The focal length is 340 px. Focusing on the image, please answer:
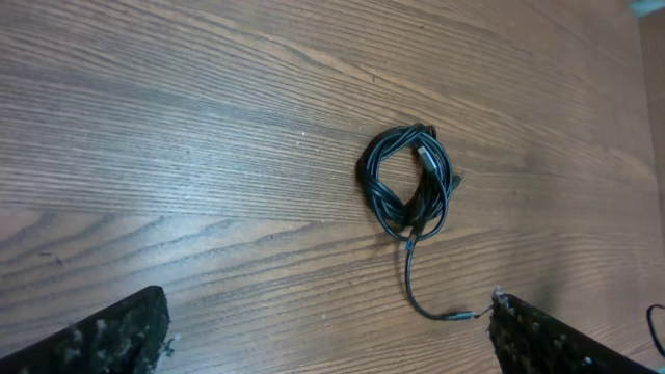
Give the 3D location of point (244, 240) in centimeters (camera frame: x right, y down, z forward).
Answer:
(-7.1, 4.2, 26.8)

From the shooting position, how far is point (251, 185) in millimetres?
276

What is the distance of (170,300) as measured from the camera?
0.24 m

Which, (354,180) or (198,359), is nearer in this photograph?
(198,359)

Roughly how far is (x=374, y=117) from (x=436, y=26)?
17.0 cm

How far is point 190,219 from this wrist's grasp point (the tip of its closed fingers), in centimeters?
18.6

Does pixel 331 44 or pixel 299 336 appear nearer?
pixel 299 336

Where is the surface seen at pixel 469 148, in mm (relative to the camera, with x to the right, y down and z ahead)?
(172, -50, 427)

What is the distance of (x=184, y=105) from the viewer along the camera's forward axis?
254 mm

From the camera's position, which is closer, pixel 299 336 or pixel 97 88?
pixel 97 88

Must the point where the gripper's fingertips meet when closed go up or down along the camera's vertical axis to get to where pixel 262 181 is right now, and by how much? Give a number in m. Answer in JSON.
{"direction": "up", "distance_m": 0.039}

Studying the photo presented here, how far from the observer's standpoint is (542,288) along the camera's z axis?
48.4 centimetres

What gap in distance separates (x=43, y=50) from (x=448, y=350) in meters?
0.44

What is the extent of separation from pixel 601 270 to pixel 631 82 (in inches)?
18.39

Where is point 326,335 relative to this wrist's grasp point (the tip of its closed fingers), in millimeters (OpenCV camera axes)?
(-5, 97, 202)

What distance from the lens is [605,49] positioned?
696 millimetres

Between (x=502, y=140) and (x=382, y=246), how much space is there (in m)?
0.26

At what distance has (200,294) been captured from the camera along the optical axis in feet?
0.81

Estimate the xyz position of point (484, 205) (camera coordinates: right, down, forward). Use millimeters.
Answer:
(194, 23, 432)

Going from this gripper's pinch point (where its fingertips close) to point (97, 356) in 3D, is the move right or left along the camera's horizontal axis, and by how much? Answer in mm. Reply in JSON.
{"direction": "left", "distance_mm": 47}

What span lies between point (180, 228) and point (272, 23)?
0.19 m

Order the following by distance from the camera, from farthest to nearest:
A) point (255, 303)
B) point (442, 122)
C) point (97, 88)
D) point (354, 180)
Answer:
point (442, 122) → point (354, 180) → point (255, 303) → point (97, 88)

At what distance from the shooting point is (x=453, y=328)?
381mm

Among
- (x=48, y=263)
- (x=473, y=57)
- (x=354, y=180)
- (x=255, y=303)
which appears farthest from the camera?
(x=473, y=57)

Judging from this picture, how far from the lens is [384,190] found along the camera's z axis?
32.4 centimetres

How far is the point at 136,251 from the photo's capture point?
9.02 inches

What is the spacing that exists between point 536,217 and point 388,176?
285mm
